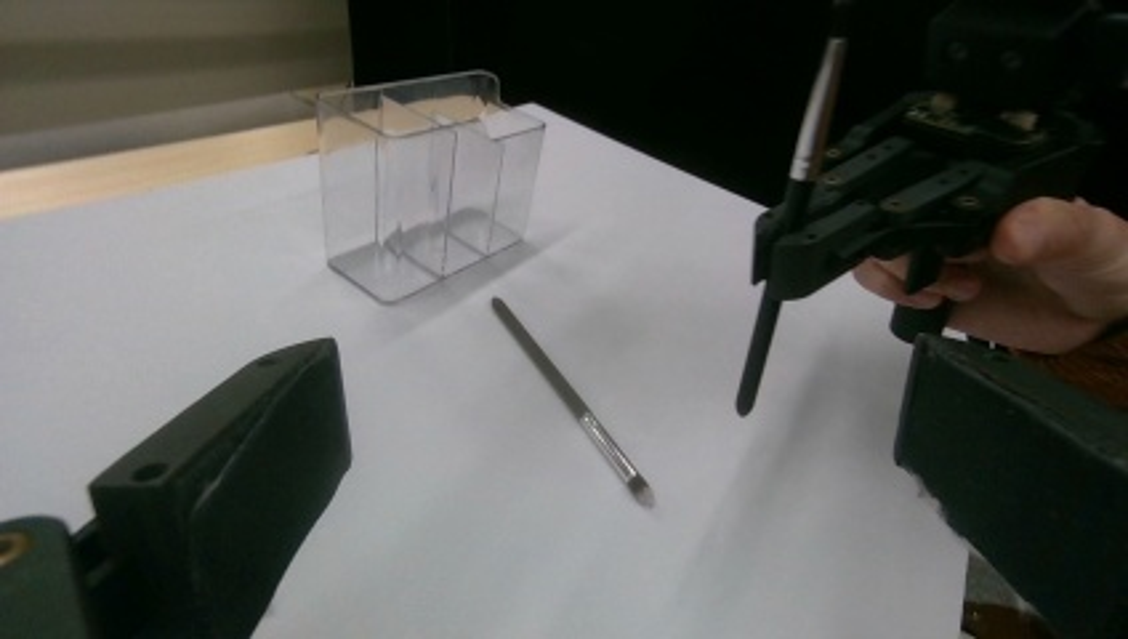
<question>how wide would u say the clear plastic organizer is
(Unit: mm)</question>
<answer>129 millimeters</answer>
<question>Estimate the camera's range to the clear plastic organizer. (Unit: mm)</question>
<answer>299 millimeters</answer>
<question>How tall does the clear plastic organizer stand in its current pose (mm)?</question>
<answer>99 millimeters</answer>
